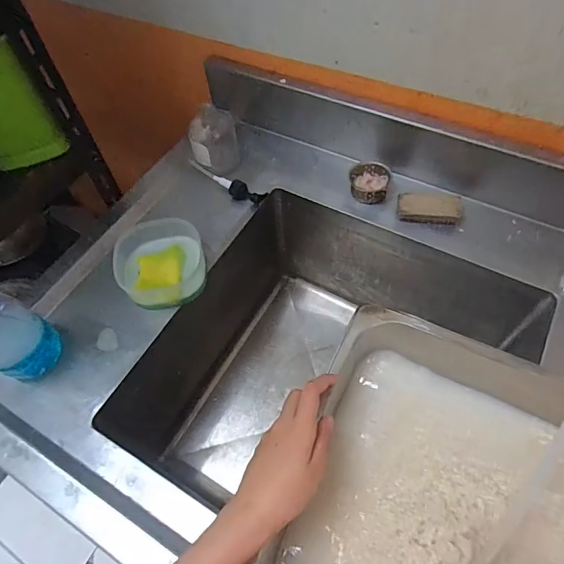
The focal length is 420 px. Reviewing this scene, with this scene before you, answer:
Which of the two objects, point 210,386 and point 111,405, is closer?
point 111,405

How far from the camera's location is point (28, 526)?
1231 millimetres

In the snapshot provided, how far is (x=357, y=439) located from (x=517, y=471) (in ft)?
0.547

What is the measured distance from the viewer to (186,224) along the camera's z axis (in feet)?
2.230

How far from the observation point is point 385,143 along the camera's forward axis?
0.781 m

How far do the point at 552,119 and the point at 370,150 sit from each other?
11.72 inches

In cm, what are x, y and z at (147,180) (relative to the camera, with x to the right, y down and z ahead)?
(-24.5, -18.4, 76.9)

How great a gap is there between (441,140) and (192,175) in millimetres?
452

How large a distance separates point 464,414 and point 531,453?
0.236ft

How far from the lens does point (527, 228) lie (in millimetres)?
670

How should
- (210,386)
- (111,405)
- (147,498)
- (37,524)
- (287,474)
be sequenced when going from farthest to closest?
(37,524) > (210,386) > (111,405) > (147,498) > (287,474)

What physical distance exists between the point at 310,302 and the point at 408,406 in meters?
0.498

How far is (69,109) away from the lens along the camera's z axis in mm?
654

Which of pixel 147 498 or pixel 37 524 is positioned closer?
pixel 147 498

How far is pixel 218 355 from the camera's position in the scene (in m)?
0.870

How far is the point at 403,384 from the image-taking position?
1.629 feet

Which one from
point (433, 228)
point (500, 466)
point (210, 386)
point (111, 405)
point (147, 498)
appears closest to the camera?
point (500, 466)

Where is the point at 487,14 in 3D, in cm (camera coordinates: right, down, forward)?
(26.7, -34.7, 54.6)

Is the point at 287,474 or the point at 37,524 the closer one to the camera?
the point at 287,474

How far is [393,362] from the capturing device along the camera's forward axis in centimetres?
50.7

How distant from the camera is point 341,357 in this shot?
44.8 cm

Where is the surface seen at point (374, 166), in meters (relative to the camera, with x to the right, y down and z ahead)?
(0.165, -0.204, 0.746)

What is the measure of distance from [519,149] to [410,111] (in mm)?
178
